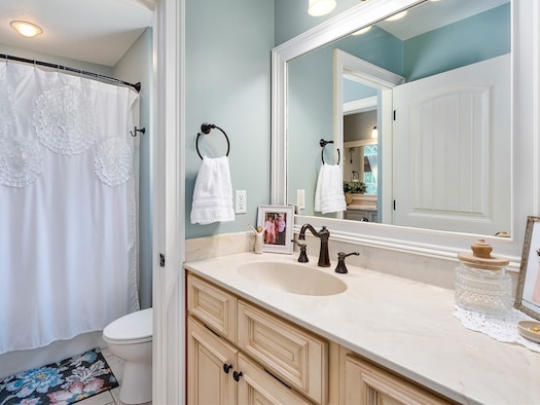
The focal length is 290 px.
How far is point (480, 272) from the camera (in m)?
0.793
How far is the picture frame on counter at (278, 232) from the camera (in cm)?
154.4
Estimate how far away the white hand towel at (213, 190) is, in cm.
134.7
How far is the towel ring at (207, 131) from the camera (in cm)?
140.0
